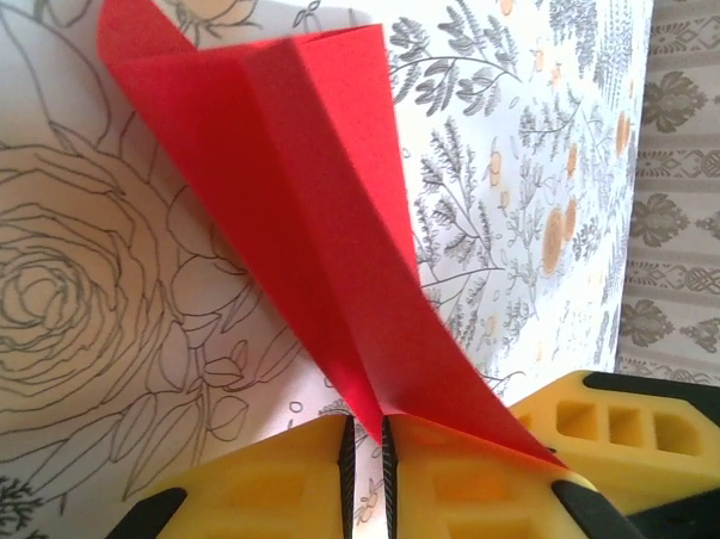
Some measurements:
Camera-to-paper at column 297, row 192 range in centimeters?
Close to 7.2 cm.

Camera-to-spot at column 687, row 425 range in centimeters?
Close to 11.9 cm.

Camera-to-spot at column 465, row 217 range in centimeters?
Close to 16.7 cm.

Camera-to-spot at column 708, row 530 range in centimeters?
Close to 12.8 cm.

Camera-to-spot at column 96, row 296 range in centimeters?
Close to 6.7 cm.

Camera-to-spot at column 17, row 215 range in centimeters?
Close to 5.8 cm.

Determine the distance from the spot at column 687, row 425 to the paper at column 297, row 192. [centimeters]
Around 11.7 cm, point to point.

